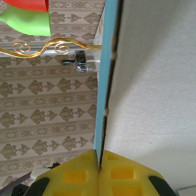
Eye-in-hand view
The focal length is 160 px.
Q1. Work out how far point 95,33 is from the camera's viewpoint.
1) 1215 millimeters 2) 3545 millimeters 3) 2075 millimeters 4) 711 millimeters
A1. 4) 711 millimeters

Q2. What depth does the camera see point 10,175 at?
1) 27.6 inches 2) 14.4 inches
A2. 1) 27.6 inches

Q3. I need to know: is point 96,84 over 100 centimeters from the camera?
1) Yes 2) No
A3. 2) No

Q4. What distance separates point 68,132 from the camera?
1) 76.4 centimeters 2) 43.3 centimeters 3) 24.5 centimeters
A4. 1) 76.4 centimeters

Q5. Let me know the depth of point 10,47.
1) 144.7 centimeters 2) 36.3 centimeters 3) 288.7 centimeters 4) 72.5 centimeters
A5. 4) 72.5 centimeters

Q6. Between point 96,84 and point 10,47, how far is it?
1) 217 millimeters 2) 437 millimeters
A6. 2) 437 millimeters

